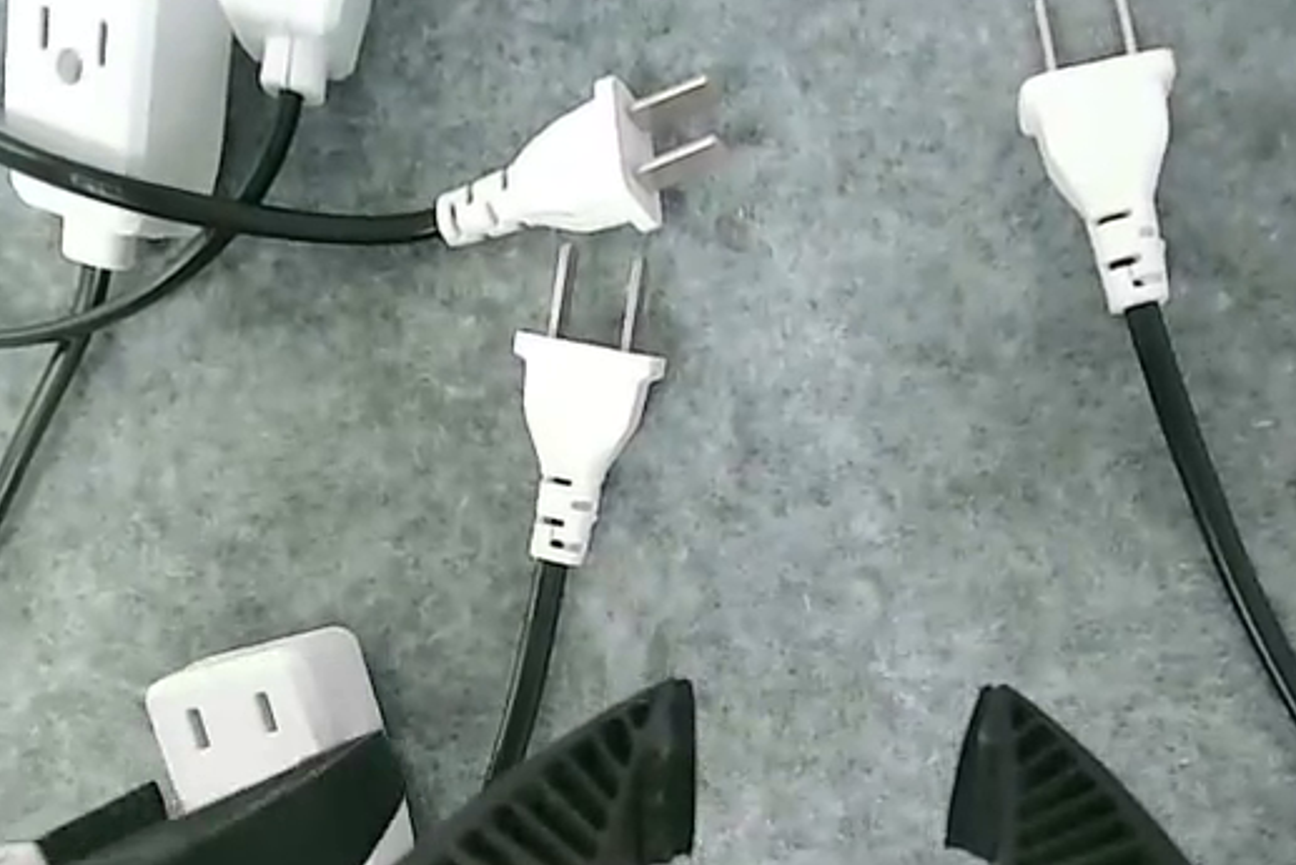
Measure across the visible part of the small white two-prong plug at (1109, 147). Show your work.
Physical span ≈ 1.9 cm
Endpoints: (1039, 145), (1165, 149)
Apparent span = √((1165 - 1039)² + (149 - 145)²) = 126 px
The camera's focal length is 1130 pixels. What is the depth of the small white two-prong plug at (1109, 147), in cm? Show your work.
Depth = focal length · physical span / apparent span = 1130 · 1.9 / 126 = 17.0 cm
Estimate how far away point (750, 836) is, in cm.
19.7
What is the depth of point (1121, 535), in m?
0.190
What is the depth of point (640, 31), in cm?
19.9
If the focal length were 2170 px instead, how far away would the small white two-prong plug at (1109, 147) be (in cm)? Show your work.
Depth = focal length · physical span / apparent span = 2170 · 1.9 / 126 = 32.7 cm
